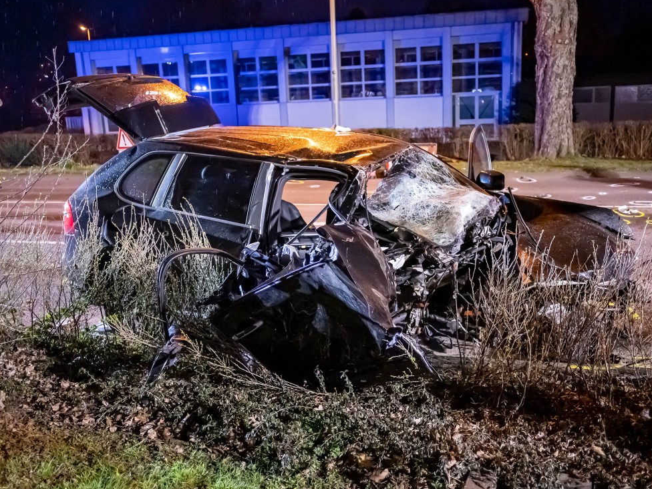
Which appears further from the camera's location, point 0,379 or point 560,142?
point 560,142

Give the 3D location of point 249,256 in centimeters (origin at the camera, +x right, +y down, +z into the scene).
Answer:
(-50, 8, 425)

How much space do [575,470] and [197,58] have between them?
27293 millimetres

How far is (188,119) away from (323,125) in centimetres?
2091

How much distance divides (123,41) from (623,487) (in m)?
28.6

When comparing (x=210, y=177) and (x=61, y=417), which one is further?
(x=210, y=177)

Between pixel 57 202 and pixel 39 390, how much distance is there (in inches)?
372

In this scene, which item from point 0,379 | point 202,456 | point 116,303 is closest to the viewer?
point 202,456

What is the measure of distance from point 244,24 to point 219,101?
156 inches

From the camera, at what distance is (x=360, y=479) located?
3.02 metres

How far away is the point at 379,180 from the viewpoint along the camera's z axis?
15.9 feet

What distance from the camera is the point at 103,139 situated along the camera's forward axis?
2094cm

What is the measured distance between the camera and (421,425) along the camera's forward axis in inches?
131

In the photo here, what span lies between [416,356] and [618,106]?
2605cm

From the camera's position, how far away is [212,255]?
14.8ft

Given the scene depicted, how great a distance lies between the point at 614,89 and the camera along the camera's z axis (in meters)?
26.1

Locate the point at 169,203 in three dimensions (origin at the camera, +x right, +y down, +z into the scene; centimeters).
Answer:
(-122, -32, 503)

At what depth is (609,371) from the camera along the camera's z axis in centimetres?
352

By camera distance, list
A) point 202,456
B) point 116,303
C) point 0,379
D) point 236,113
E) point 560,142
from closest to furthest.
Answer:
1. point 202,456
2. point 0,379
3. point 116,303
4. point 560,142
5. point 236,113

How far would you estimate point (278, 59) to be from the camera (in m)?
26.5

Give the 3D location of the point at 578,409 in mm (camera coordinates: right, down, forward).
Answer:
(1395, 914, 3499)

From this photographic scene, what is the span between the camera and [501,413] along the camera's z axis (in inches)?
139
